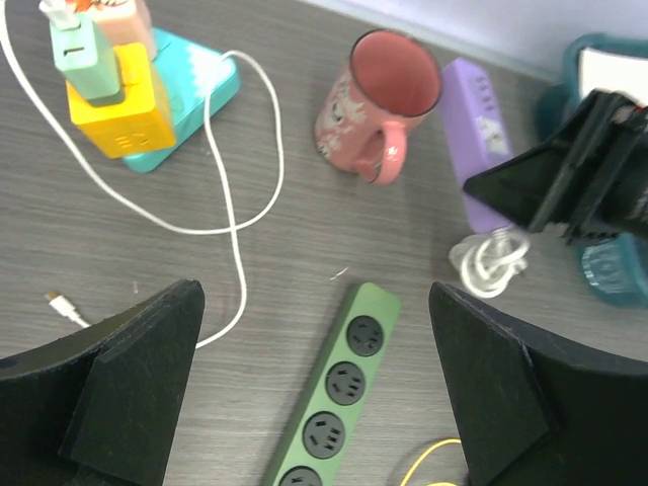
camera-to-pixel 213,139 distance:
39 cm
distance camera to pixel 89,420:
8 cm
depth excess of pixel 510,70 over pixel 419,377:
16 cm
distance pixel 213,139 to pixel 429,100:
21 cm
pixel 384,353 / pixel 510,70 distance:
44 cm
farther from lens, pixel 448,315 or pixel 429,100:
pixel 429,100
pixel 384,353 z-depth:
39 cm
Euclidean distance pixel 89,420 to pixel 448,315:
10 cm
